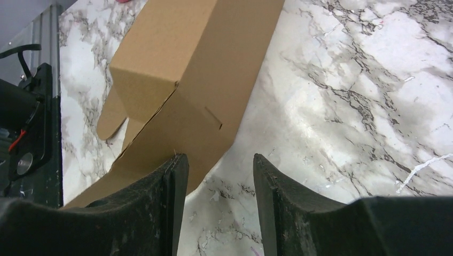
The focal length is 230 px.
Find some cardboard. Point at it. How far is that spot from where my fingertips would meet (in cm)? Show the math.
Where the fingertips would meet: at (219, 158), depth ≈ 14.9 cm
Cardboard: at (189, 56), depth ≈ 12.6 cm
Forward = object depth - fingertip depth = 12.6 - 14.9 = -2.3 cm
Right of the fingertips ≈ -1.6 cm
Down from the fingertips ≈ -5.9 cm
Distance = √(forward² + right² + down²) = √((-2.3)² + (-1.6)² + (-5.9)²) = 6.5 cm
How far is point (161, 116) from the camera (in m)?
0.12
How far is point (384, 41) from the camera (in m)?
0.18
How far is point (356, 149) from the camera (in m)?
0.16
